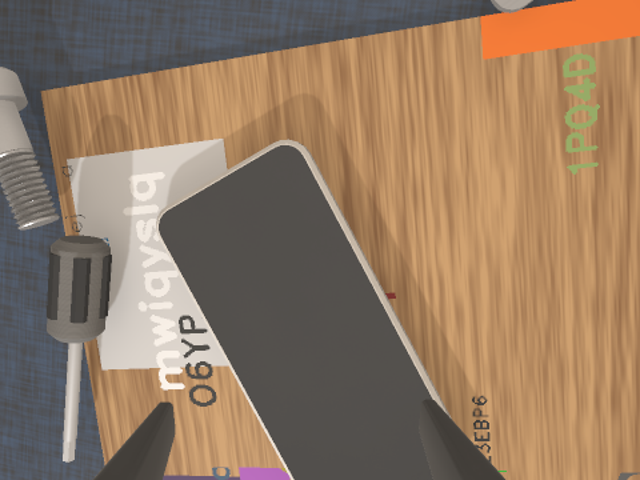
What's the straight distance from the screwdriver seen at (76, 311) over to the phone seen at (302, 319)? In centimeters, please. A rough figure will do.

Approx. 9 centimeters.

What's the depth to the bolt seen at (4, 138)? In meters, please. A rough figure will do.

Approx. 0.18 meters.

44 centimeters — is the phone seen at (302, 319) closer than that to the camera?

Yes.

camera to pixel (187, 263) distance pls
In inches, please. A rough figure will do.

Approx. 7 inches.

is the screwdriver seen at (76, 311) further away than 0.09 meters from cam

Yes.

